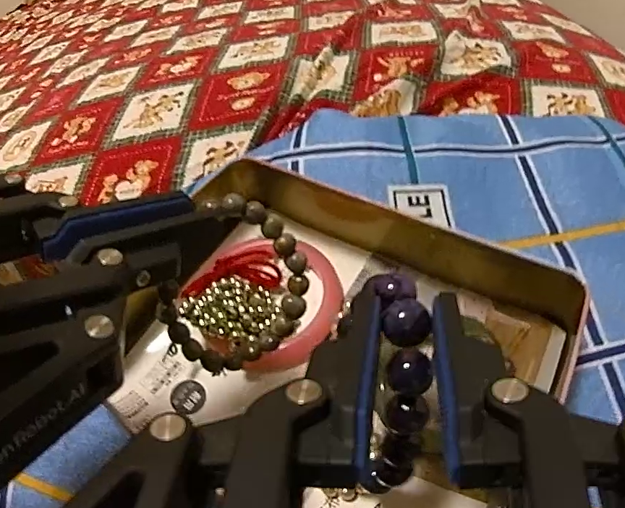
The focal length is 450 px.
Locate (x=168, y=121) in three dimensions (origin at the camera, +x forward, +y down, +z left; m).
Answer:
(0.390, -0.118, 0.139)

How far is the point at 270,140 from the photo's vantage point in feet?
1.15

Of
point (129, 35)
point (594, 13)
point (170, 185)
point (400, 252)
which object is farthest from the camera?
point (594, 13)

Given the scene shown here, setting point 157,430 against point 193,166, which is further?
point 193,166

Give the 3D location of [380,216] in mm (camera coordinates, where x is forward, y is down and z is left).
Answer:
(211, -18, -33)

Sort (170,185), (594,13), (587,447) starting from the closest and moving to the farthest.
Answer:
1. (587,447)
2. (170,185)
3. (594,13)

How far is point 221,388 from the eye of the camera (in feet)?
0.67

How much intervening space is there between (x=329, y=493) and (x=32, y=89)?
0.71 m

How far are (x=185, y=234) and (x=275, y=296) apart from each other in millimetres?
88

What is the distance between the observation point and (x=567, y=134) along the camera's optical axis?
27.2 centimetres

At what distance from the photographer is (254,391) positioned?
202mm

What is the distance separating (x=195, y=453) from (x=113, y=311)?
46 mm

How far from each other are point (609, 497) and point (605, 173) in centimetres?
25.4

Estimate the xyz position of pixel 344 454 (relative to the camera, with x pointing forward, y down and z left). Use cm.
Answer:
(7.2, 3.5, -0.4)

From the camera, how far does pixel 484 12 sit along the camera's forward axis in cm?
50.1

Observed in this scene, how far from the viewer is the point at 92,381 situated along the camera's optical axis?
3.58 inches

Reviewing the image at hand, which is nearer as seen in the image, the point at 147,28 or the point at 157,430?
the point at 157,430

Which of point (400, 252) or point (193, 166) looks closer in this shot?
point (400, 252)

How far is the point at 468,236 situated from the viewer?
0.616 feet

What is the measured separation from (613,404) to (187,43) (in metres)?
0.59

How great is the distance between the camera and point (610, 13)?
3.878 feet

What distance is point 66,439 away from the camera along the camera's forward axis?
19.1 centimetres

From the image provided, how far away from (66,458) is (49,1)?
167.6 cm
